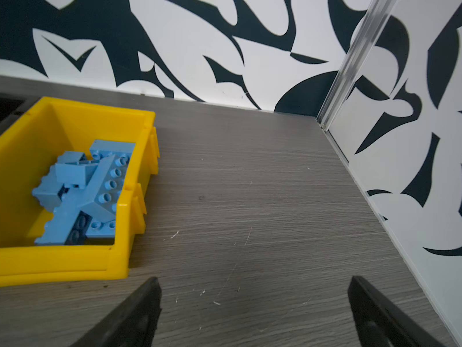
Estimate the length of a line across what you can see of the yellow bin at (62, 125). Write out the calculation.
True span ≈ 18.8 cm
Edges: (75, 101), (75, 280)
Span in pixels = 280 − 101 = 179 px
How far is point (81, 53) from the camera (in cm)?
39.4
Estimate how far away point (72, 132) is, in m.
0.248
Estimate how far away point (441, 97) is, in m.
0.316
